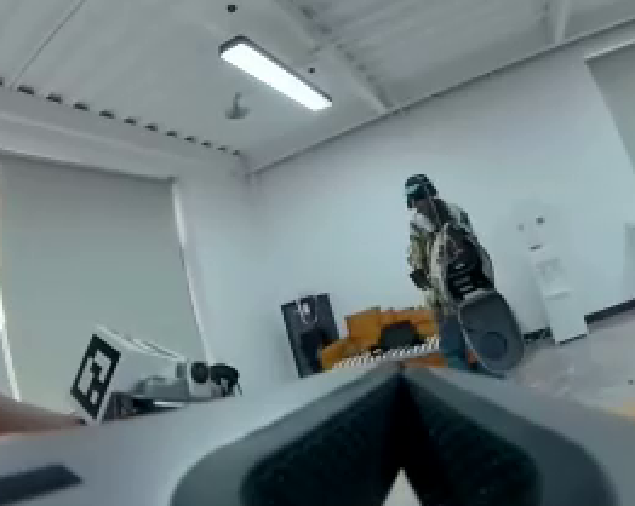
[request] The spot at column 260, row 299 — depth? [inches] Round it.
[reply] About 172 in.
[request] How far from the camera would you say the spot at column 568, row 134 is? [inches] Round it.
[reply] About 112 in.
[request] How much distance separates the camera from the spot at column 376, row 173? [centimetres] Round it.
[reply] About 386 cm.
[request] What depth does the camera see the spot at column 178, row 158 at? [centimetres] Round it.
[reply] About 372 cm.
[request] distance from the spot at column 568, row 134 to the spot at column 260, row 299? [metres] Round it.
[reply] About 3.79 m.
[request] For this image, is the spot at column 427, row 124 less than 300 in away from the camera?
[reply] Yes.
